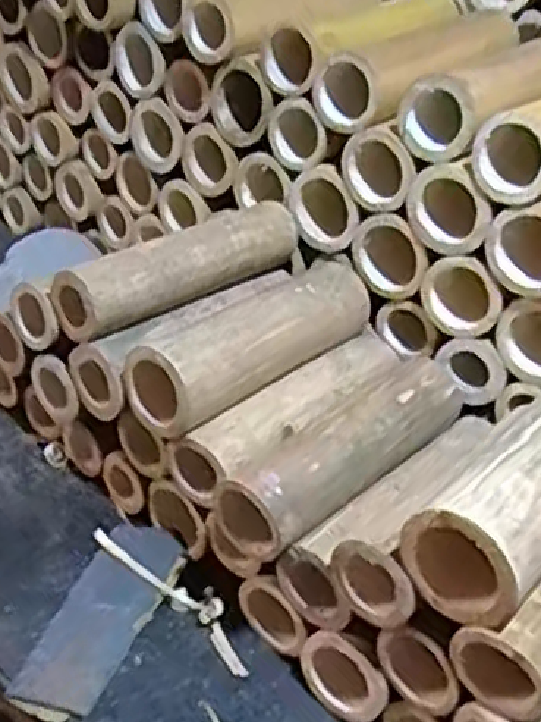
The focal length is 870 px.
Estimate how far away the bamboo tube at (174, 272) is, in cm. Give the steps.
Edges: (55, 314), (294, 224)
Real size ~ 16.9 cm
Size in pixels = sqrt((294 - 55)**2 + (314 - 224)**2) = 255 px
Depth = focal length * real size / size in pixels = 870 * 16.9 / 255 = 57.7 cm
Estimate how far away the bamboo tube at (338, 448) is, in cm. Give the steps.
Edges: (226, 540), (448, 371)
Real size ~ 16.4 cm
Size in pixels = sqrt((448 - 226)**2 + (540 - 371)**2) = 279 px
Depth = focal length * real size / size in pixels = 870 * 16.4 / 279 = 51.1 cm
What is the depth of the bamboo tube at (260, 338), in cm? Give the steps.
Edges: (131, 408), (359, 277)
Real size ~ 16.9 cm
Size in pixels = sqrt((359 - 131)**2 + (408 - 277)**2) = 263 px
Depth = focal length * real size / size in pixels = 870 * 16.9 / 263 = 55.9 cm
